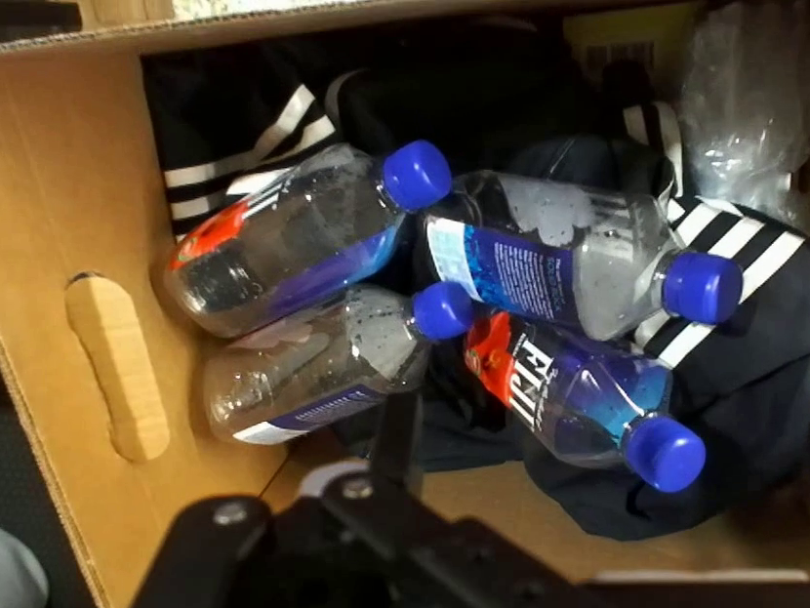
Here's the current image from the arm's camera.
Q: If the image were cropped to keep only x >= width / 2, would the part of the box at pixel (24, 113) be cut out?
[a] no
[b] yes
A: [b]
Q: Which is less likely to get stuck when fed through a small hole, the bottle at pixel (298, 242) or the blue cap at pixel (415, 167)?
[a] the blue cap
[b] the bottle
A: [a]
Q: Which would be easier to squeeze onto a nearly full shelf, the bottle at pixel (298, 242) or the blue cap at pixel (415, 167)?
[a] the bottle
[b] the blue cap
A: [b]
Q: Pushed sideways the short way to the frame's border, which border does the box at pixel (24, 113) hit, right or left?
[a] left
[b] right
A: [a]
